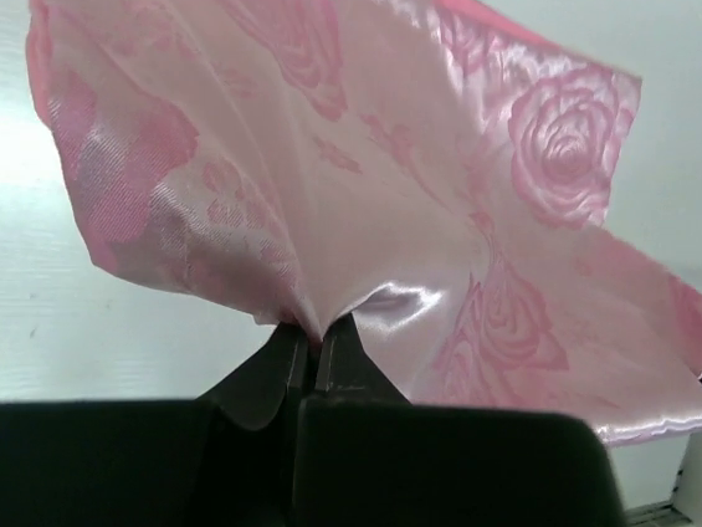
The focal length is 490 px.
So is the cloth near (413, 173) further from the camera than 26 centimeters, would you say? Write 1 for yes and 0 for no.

1

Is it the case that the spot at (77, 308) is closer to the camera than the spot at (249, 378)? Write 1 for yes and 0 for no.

0

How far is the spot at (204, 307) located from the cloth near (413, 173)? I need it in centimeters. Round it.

approx. 19 centimeters

